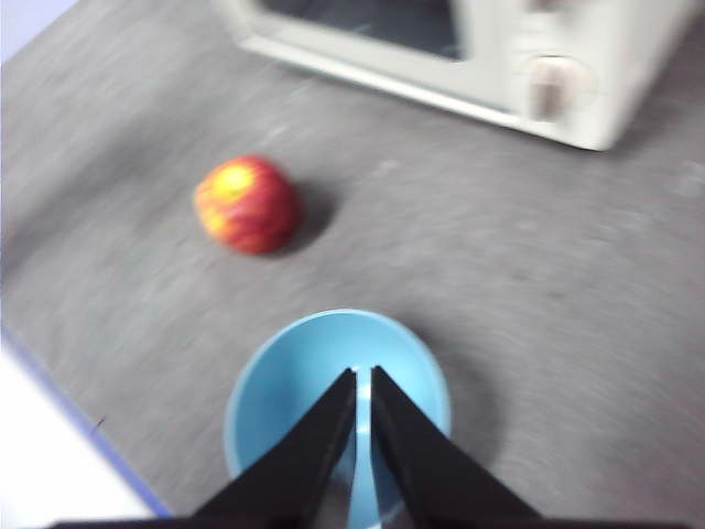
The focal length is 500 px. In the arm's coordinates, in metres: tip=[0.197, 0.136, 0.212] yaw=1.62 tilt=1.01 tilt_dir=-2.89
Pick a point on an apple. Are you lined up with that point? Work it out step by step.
Apple: at (245, 203)
Going straight down, the gripper lands at: (464, 509)
Error right in the image ≈ -0.124 m
Error up in the image ≈ 0.189 m
Image right, in the arm's axes = (cos(yaw), sin(yaw)) = (cos(1.62), sin(1.62)) = (-0.049, 0.999)
Image up, in the arm's axes = (-sin(yaw), cos(yaw)) = (-0.999, -0.049)
Move = error right × image right + error up × image up = -0.124 × (-0.049, 0.999) + 0.189 × (-0.999, -0.049) = (-0.183, -0.133) m
Target = tip + move = (0.197, 0.136) + (-0.183, -0.133) = (0.014, 0.003) m
Distance to move = √((-0.183)² + (-0.133)²) = 0.226 m
Lined up (within 0.02 m)? 0.226 ≥ 0.02, so no
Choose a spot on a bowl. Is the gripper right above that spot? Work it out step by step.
Bowl: at (297, 375)
Going straight down, the gripper lands at: (464, 509)
Error right in the image ≈ -0.092 m
Error up in the image ≈ 0.076 m
Image right, in the arm's axes = (cos(yaw), sin(yaw)) = (cos(1.62), sin(1.62)) = (-0.049, 0.999)
Image up, in the arm's axes = (-sin(yaw), cos(yaw)) = (-0.999, -0.049)
Move = error right × image right + error up × image up = -0.092 × (-0.049, 0.999) + 0.076 × (-0.999, -0.049) = (-0.071, -0.096) m
Target = tip + move = (0.197, 0.136) + (-0.071, -0.096) = (0.126, 0.040) m
Distance to move = √((-0.071)² + (-0.096)²) = 0.119 m
Lined up (within 0.02 m)? 0.119 ≥ 0.02, so no
